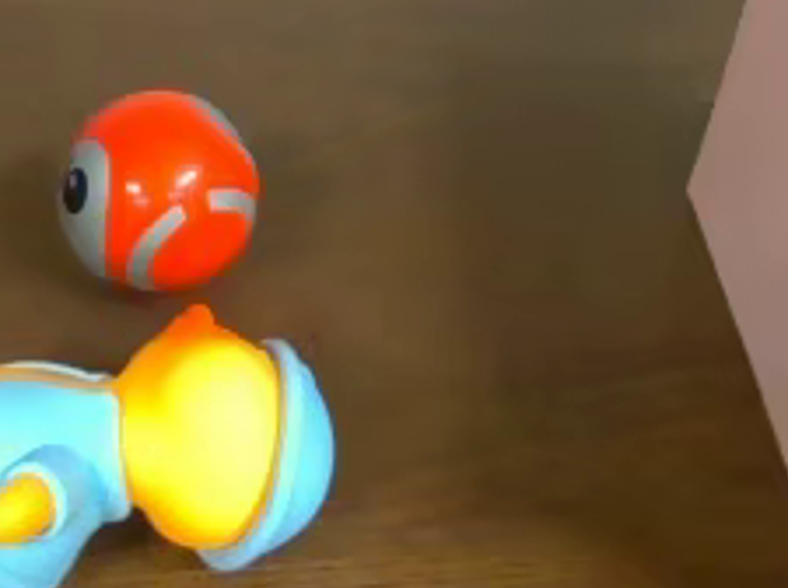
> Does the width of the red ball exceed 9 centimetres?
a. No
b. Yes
a
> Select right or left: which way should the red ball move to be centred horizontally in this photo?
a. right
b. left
a
